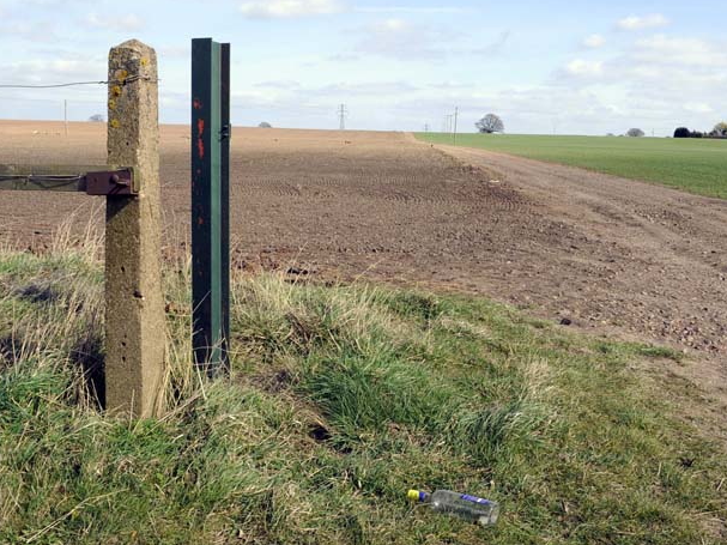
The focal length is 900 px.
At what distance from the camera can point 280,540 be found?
388 cm

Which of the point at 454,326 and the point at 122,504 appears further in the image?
the point at 454,326

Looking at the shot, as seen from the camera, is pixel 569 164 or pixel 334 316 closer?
pixel 334 316

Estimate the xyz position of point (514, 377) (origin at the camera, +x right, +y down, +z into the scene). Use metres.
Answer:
(1.01, 0.70, 5.93)

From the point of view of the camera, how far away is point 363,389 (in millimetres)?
5163

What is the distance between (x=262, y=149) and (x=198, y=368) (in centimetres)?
5256

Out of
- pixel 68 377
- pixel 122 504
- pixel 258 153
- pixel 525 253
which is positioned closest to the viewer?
pixel 122 504

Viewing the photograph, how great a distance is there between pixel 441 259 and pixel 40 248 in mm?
4928

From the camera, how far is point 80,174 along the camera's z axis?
4662 millimetres

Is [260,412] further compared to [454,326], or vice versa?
[454,326]

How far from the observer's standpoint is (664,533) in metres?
4.07

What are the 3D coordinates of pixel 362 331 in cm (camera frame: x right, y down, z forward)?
(-1, 39, 605)

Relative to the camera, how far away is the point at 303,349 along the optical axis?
6.02 meters

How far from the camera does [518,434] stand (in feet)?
16.2

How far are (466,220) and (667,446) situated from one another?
1227 centimetres

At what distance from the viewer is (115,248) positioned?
4550mm

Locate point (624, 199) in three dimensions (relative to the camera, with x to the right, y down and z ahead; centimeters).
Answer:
(710, -199, 2402)

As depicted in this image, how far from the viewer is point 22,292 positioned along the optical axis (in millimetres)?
6572

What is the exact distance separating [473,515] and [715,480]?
1501mm

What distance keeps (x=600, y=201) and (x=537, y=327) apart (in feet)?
52.8

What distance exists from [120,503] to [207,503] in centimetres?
37

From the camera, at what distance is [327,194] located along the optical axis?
75.9 feet

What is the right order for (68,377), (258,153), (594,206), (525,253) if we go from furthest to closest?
(258,153) → (594,206) → (525,253) → (68,377)
